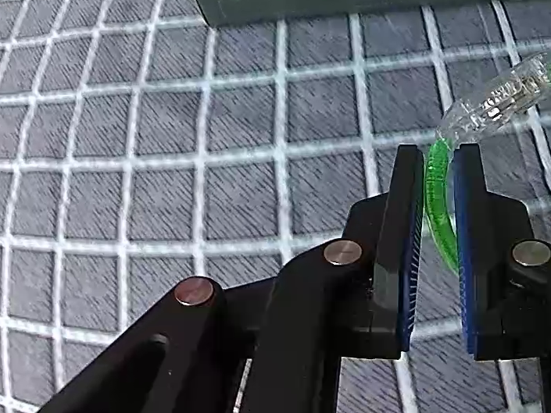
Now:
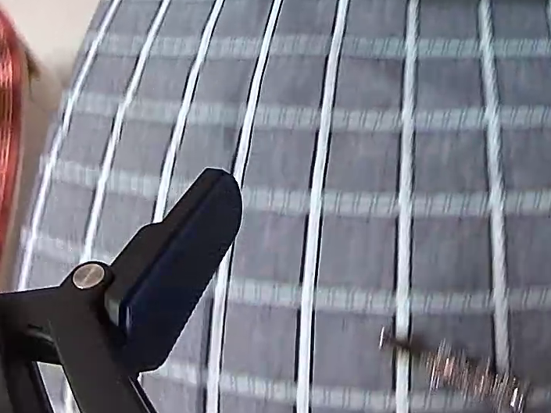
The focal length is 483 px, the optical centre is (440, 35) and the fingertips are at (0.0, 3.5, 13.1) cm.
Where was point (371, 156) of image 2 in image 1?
[168, 201]
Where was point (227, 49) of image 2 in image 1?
[51, 101]
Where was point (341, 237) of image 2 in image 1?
[145, 286]
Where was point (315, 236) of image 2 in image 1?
[125, 287]
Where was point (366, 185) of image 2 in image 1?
[164, 232]
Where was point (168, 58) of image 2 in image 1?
[6, 115]
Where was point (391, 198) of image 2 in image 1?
[186, 243]
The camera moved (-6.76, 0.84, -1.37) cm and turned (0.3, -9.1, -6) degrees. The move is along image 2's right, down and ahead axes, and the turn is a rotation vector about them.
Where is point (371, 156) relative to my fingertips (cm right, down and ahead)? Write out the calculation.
Match in image 1: (168, 201)
Lens distortion: too large to triangulate
Estimated depth ≈ 21.5 cm
Right of the camera ≈ -3.1 cm
Down from the camera ≈ 5.6 cm
Offset = (right, down, depth) − fingertips = (-3.1, 5.6, 21.5) − (0.0, 3.5, 13.1) = (-3.1, 2.1, 8.4) cm
Is that point where the fingertips would close? no
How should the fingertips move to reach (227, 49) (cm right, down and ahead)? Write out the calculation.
Match in image 1: (51, 101)
Lens distortion: too large to triangulate
Estimated depth ≈ 24.9 cm
Right of the camera ≈ -11.8 cm
Down from the camera ≈ 0.8 cm
Offset = (right, down, depth) − fingertips = (-11.8, 0.8, 24.9) − (0.0, 3.5, 13.1) = (-11.8, -2.7, 11.8) cm
Is that point where the fingertips would close? no
